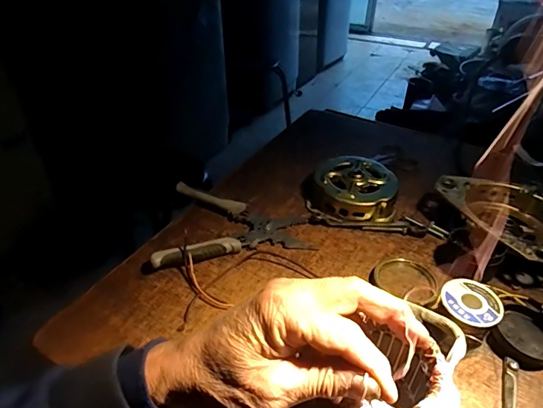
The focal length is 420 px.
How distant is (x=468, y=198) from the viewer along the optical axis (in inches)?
22.58

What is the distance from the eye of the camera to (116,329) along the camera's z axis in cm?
40.2

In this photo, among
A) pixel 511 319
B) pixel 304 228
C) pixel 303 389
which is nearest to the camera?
pixel 303 389

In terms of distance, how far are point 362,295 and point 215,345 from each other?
9.3 centimetres

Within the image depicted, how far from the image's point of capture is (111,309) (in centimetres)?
41.8

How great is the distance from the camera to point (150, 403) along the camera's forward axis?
24.6 cm

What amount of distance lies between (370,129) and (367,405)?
0.56m

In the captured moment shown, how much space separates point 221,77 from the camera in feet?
7.34

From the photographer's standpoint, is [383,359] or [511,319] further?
[511,319]

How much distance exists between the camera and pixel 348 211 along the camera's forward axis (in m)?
0.53

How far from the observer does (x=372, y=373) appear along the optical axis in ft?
0.77

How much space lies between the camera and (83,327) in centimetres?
40.3

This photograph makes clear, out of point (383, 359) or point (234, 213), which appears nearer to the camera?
point (383, 359)

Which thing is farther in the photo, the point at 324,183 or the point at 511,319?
the point at 324,183

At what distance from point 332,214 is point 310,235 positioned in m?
0.05

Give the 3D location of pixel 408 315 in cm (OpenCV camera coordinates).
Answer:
(8.4, 6.8, 25.8)

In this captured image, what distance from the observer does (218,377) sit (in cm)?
23.9

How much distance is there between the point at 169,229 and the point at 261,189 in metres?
0.14

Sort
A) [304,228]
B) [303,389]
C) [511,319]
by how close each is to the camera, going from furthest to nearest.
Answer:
[304,228]
[511,319]
[303,389]

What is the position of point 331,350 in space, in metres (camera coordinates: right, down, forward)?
(0.033, 0.081, 0.233)

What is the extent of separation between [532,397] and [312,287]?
24.5cm

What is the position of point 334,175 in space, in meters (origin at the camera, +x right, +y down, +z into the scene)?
(0.084, -0.038, 0.561)

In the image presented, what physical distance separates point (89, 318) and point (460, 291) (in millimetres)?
355
